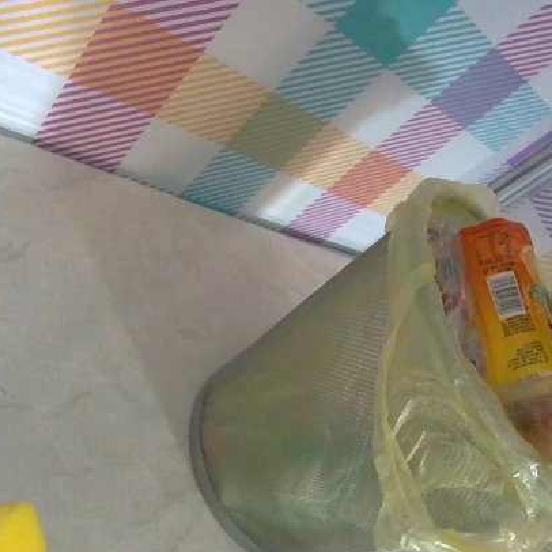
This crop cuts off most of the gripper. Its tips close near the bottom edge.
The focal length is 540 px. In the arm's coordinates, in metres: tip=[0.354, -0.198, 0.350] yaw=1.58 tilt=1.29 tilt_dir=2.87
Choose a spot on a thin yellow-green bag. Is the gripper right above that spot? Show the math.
Thin yellow-green bag: at (401, 450)
Spot straight below the gripper: left of the image
Error right in the image ≈ 0.178 m
Error up in the image ≈ 0.120 m
Image right, in the arm's axes = (cos(yaw), sin(yaw)) = (cos(1.58), sin(1.58)) = (-0.009, 1.000)
Image up, in the arm's axes = (-sin(yaw), cos(yaw)) = (-1.000, -0.009)
Move = error right * image right + error up * image up = 0.178 * (-0.009, 1.000) + 0.120 * (-1.000, -0.009) = (-0.122, 0.177) m
Target = tip + move = (0.354, -0.198) + (-0.122, 0.177) = (0.232, -0.021) m
Length of the move = sqrt((-0.122)^2 + 0.177^2) = 0.215 m
Lined up (within 0.02 m)? 0.215 >= 0.02, so no
